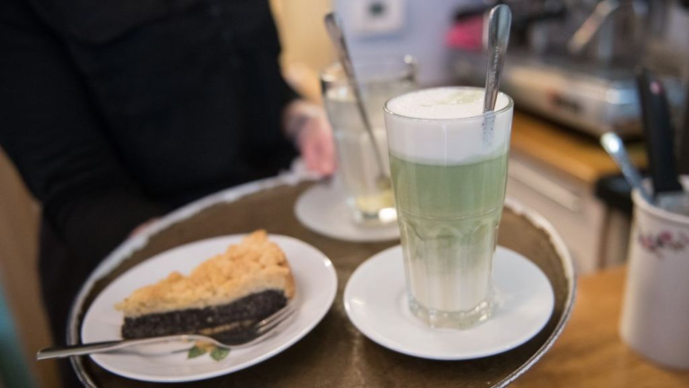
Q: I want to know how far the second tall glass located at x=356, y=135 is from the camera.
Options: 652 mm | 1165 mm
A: 652 mm
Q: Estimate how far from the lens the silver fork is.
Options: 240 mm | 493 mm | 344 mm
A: 493 mm
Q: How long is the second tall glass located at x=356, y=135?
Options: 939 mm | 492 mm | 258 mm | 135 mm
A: 135 mm
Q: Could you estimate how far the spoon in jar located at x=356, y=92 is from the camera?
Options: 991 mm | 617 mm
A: 617 mm
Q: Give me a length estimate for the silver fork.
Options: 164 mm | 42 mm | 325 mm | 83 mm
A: 164 mm
